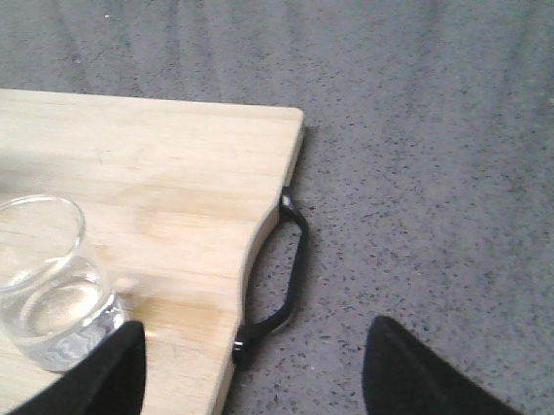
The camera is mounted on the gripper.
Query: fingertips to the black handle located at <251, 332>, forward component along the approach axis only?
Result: Something like 8.4cm.
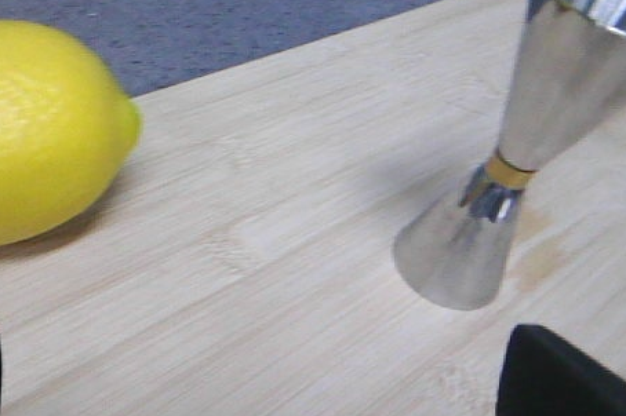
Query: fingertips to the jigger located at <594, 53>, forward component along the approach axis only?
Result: Something like 6.6cm.
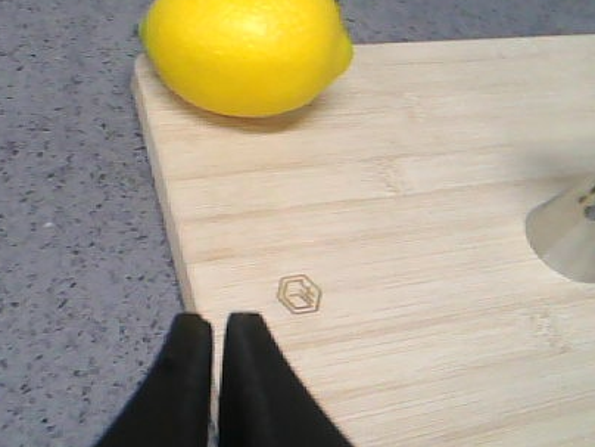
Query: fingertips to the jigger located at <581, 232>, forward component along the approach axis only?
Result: Something like 16.5cm.
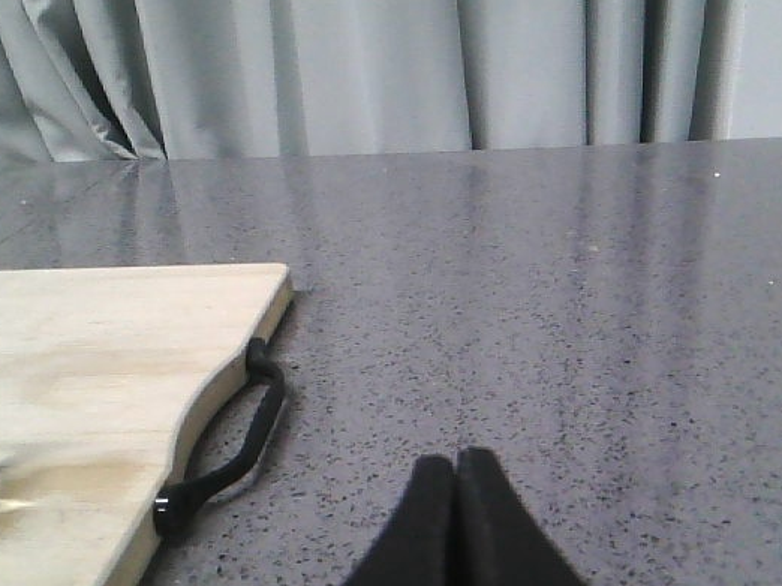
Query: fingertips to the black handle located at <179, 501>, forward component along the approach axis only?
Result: Something like 9.6cm.
